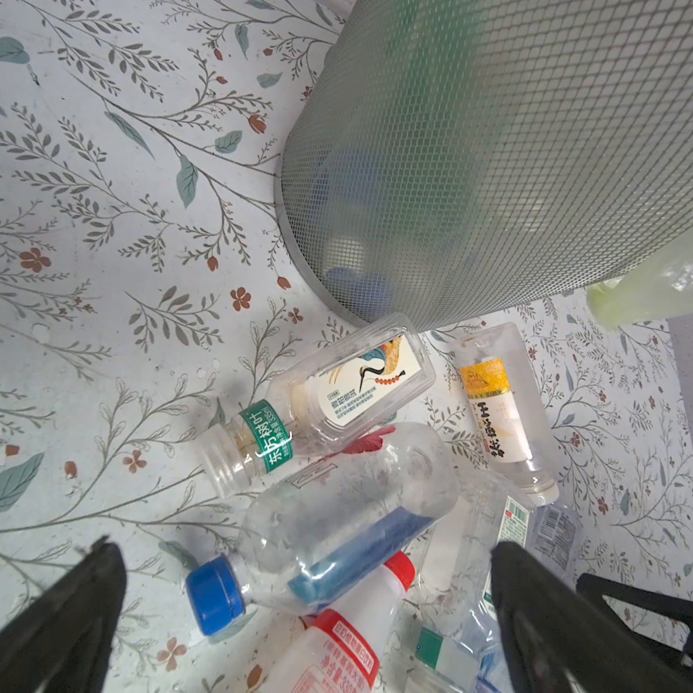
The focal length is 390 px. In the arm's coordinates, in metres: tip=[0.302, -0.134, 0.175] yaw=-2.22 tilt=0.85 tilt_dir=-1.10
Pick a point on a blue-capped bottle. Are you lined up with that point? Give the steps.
Blue-capped bottle: at (331, 521)
Spot straight below the gripper: (184, 505)
Offset right in the image ≈ 0.068 m
Offset up in the image ≈ -0.006 m
Image right, in the arm's axes = (cos(yaw), sin(yaw)) = (cos(-2.22), sin(-2.22)) = (-0.605, -0.797)
Image up, in the arm's axes = (-sin(yaw), cos(yaw)) = (0.797, -0.605)
Move = offset right × image right + offset up × image up = 0.068 × (-0.605, -0.797) + (-0.006) × (0.797, -0.605) = (-0.046, -0.051) m
New position = tip + move = (0.302, -0.134) + (-0.046, -0.051) = (0.256, -0.185) m
Distance to move = √((-0.046)² + (-0.051)²) = 0.069 m
Lined up (within 0.02 m)? 0.069 ≥ 0.02, so no
